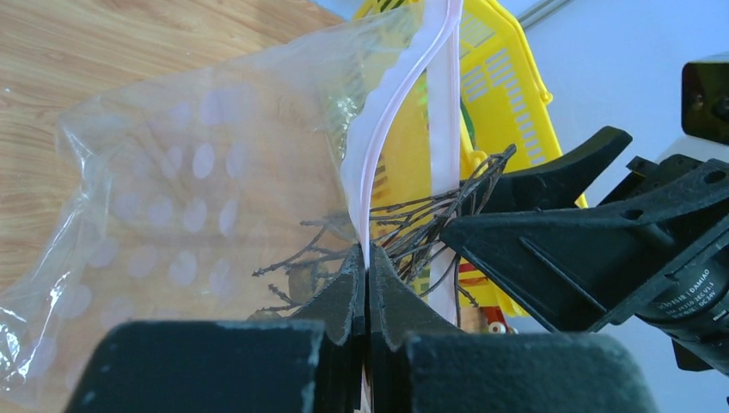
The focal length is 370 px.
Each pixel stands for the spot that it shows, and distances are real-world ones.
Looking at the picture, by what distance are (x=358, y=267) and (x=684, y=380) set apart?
76.8 centimetres

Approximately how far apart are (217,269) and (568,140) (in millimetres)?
712

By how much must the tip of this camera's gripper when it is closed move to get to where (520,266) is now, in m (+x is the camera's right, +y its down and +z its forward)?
(0.073, 0.009, 0.027)

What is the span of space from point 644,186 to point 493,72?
52.5cm

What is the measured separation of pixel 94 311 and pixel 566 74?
34.07 inches

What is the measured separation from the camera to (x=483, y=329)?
69.9 centimetres

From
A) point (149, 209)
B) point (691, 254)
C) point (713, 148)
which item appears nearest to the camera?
point (691, 254)

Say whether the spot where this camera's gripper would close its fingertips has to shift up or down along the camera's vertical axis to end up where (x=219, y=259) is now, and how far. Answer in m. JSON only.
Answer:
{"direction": "down", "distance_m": 0.030}

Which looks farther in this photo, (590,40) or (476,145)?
(590,40)

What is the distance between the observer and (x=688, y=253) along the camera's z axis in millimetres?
152

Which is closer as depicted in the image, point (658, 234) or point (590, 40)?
point (658, 234)

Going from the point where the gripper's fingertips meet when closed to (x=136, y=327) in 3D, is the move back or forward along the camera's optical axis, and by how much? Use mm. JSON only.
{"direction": "back", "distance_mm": 115}

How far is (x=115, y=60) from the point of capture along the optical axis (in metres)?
0.385

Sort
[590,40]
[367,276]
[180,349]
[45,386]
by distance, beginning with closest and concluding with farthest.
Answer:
[180,349] → [367,276] → [45,386] → [590,40]

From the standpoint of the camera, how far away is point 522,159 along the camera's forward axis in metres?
0.626

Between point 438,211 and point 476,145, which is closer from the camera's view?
point 438,211

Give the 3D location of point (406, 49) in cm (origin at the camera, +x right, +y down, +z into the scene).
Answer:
(1.4, -6.4, 14.6)

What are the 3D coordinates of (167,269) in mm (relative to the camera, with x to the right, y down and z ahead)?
(-188, 55, 340)

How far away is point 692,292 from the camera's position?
0.599 feet

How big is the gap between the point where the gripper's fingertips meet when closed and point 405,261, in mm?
35

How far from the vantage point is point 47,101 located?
33.3 centimetres

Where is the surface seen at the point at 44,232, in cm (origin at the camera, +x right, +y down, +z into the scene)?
(-27.0, 1.9, 30.3)

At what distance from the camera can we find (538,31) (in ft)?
2.647

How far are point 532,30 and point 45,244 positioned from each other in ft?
3.006

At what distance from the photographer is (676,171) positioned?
18.2 cm

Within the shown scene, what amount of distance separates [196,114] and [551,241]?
35.1cm

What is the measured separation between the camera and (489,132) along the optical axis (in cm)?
66.5
